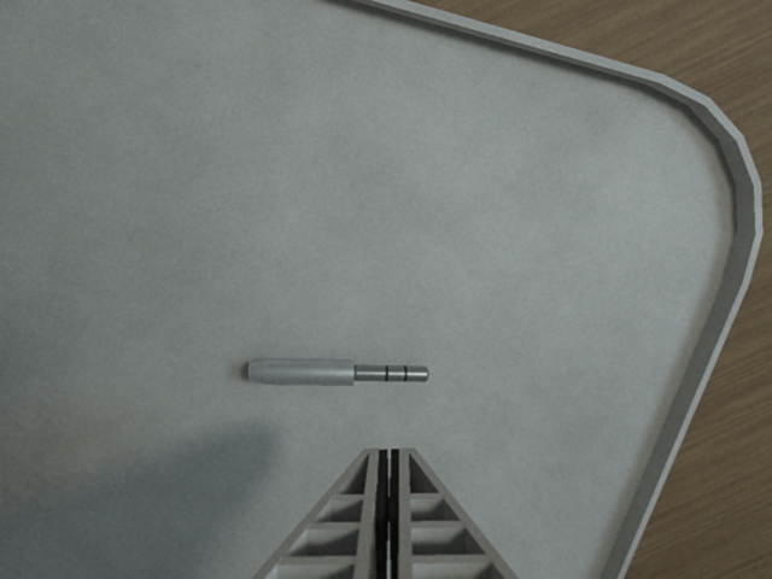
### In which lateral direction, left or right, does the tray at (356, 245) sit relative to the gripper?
Left

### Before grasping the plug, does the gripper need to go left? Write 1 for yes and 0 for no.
1

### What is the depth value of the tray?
About 22.8 centimeters

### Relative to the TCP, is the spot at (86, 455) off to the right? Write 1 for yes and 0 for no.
0

